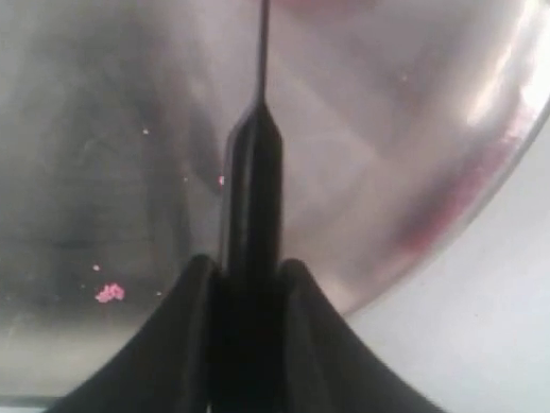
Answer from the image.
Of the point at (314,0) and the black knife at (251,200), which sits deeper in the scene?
point at (314,0)

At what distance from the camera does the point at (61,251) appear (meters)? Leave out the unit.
0.133

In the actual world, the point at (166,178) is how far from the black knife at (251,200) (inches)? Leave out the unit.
1.5

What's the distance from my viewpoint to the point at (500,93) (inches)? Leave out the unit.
6.2

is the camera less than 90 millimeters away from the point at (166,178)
no

